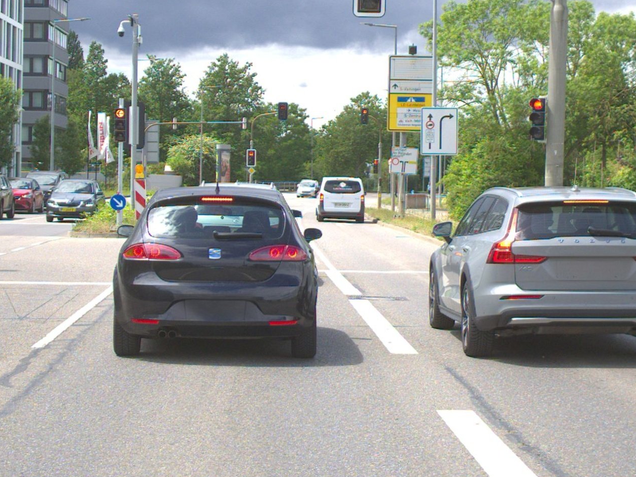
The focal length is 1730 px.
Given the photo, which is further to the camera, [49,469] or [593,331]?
[593,331]

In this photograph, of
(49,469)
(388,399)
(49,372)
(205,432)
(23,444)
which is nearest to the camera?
(49,469)

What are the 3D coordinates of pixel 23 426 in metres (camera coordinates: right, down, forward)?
(-1.81, 1.15, 10.62)

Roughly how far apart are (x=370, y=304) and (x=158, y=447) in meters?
11.7

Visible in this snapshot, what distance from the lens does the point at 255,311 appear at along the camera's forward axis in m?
13.9

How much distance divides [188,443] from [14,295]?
12.3m

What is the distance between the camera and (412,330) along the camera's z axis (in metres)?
18.0

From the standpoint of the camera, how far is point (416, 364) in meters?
14.6

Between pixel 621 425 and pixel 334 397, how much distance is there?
2.20m

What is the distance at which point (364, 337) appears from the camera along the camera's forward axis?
17096 mm

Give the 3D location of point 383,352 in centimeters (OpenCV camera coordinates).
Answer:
(59, 102, 1564)

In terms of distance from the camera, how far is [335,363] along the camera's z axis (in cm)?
1470

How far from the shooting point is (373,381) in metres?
13.3

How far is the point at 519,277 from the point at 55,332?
5008 mm

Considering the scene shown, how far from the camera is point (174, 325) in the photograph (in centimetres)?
1385

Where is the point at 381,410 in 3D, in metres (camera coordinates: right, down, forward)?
(0.43, 1.16, 11.80)

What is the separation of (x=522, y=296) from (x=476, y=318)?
3.16 ft

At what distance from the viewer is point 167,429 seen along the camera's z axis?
10.6 metres

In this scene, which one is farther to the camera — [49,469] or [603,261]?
[603,261]

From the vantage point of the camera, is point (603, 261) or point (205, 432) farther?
point (603, 261)

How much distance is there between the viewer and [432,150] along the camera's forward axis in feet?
213

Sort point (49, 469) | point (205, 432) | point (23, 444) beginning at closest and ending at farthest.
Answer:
1. point (49, 469)
2. point (23, 444)
3. point (205, 432)

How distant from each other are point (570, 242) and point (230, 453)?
16.2ft
